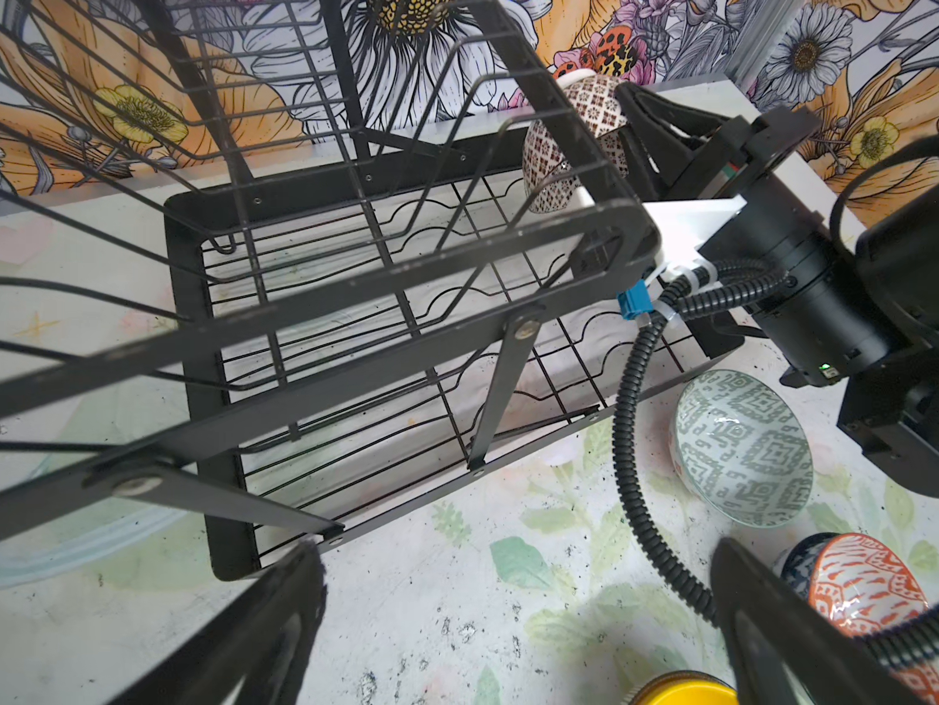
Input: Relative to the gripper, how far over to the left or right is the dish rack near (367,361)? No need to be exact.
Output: 4 centimetres to the left.
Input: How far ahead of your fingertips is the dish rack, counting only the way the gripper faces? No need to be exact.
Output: Around 3 centimetres.
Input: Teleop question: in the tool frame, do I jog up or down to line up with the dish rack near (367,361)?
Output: Up.
